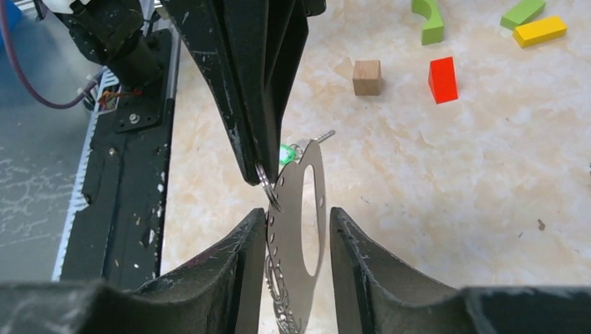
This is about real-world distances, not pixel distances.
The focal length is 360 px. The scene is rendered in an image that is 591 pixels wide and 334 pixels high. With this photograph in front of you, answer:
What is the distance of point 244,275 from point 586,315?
0.069m

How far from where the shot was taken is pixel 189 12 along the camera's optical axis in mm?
115

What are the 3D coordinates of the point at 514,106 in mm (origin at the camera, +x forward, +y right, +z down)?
(384, 241, -66)

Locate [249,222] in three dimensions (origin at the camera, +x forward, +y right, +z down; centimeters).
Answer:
(12.2, -1.5, 1.9)

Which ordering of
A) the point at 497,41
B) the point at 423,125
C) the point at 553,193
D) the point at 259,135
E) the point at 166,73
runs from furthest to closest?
the point at 166,73 > the point at 497,41 > the point at 423,125 > the point at 553,193 > the point at 259,135

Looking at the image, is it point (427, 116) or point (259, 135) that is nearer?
point (259, 135)

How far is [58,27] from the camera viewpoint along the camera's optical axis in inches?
27.13

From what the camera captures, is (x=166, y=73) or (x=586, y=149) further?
(x=166, y=73)

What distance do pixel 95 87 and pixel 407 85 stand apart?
0.473m

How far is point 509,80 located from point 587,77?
0.077 meters

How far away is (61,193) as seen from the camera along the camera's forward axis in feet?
1.550

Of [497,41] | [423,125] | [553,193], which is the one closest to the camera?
[553,193]

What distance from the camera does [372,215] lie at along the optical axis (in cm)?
36.3

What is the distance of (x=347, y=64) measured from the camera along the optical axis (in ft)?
1.553

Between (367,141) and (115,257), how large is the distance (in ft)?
1.030

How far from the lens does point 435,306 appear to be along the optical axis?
4.0 centimetres

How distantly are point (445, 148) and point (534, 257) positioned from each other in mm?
134

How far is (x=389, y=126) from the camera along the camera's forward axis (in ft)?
1.346

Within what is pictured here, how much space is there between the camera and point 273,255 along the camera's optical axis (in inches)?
5.44

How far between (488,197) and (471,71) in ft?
0.537

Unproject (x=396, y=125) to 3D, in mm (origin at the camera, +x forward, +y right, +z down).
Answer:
(409, 116, -48)

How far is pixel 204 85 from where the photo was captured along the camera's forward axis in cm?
51.8

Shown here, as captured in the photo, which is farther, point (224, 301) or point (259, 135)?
point (259, 135)
